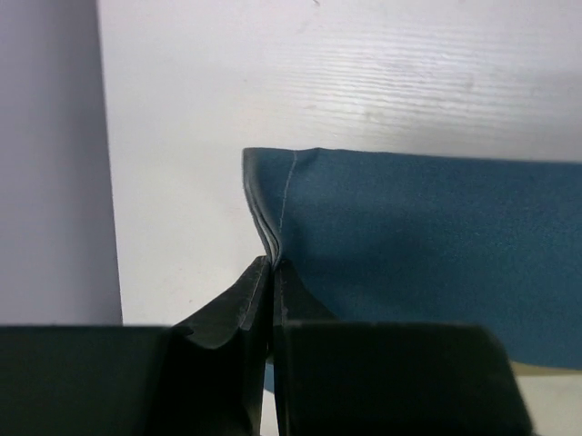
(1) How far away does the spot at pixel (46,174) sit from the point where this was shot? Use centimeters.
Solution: 32.1 centimeters
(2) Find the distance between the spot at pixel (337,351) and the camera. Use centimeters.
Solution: 3.2 centimeters
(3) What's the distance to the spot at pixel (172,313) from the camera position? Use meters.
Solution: 0.360 meters
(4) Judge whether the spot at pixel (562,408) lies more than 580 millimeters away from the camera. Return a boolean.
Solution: false
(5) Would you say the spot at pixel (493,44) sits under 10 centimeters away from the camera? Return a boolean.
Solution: false
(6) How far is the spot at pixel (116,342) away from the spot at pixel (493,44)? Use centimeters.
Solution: 26.6 centimeters
